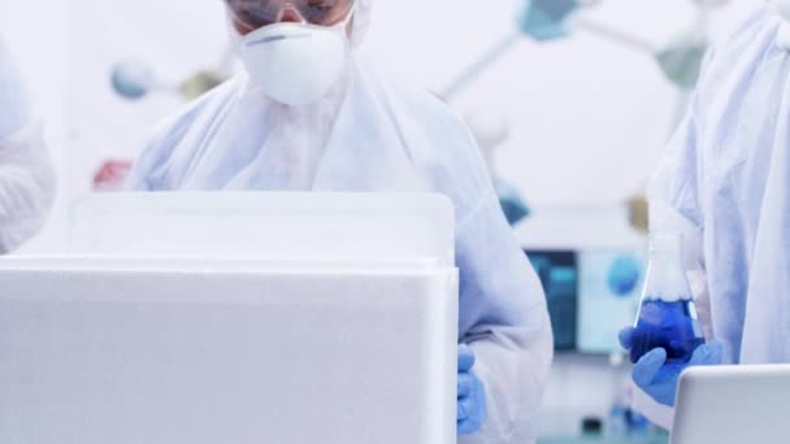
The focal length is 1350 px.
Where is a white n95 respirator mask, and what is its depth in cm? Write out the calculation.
Position in the image: (295, 60)
Endpoints: (244, 66), (347, 53)
Apparent span = √((347 - 244)² + (66 - 53)²) = 104 px
True span ≈ 13.5 cm
Depth = focal length × true span / apparent span = 1350 × 13.5 / 104 = 175.2 cm
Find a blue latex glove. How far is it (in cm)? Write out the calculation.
Position in the image: (664, 371)
Endpoints: (633, 371), (720, 361)
Apparent span = √((720 - 633)² + (371 - 361)²) = 88 px
True span ≈ 10.1 cm
Depth = focal length × true span / apparent span = 1350 × 10.1 / 88 = 154.9 cm
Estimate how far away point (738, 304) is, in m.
1.693
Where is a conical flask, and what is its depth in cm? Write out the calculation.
Position in the image: (667, 305)
Endpoints: (665, 234), (668, 362)
Apparent span = √((668 - 665)² + (362 - 234)²) = 128 px
True span ≈ 14.4 cm
Depth = focal length × true span / apparent span = 1350 × 14.4 / 128 = 151.9 cm
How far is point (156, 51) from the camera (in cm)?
202.4
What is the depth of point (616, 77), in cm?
199.7
